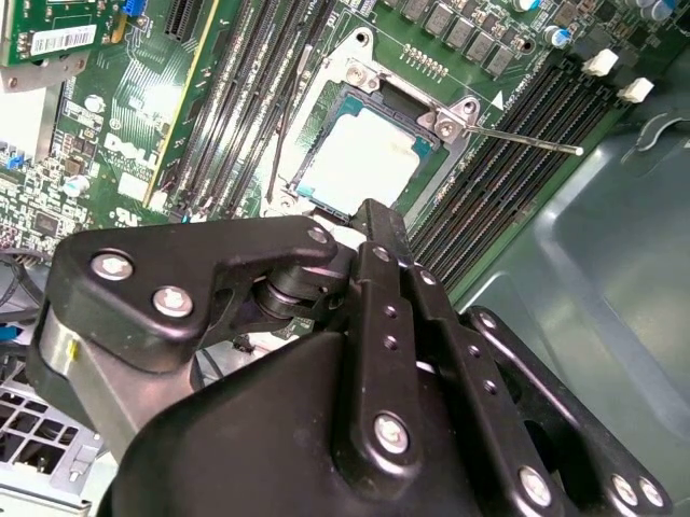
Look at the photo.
| farther target (point <500, 325>, point <357, 340>) | point <500, 325> |
| pixel of the cpu | <361, 157> |
| point <337, 236> distance from viewpoint | 13.7 cm |
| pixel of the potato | potato not found |
| estimated 3D distance, point <211, 200> to the socket at <346, 106> | 8.2 cm |
